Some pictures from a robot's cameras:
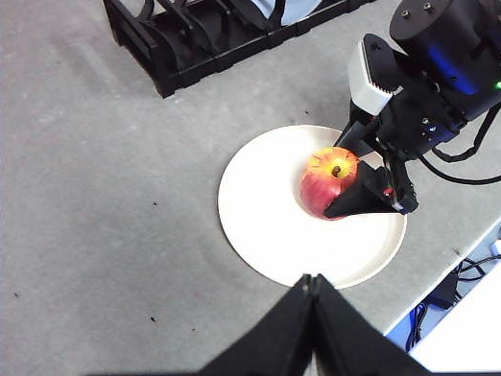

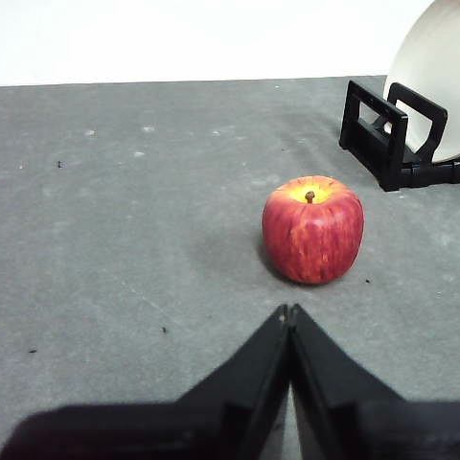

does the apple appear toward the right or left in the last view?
Right
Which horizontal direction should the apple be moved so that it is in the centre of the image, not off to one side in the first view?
Left
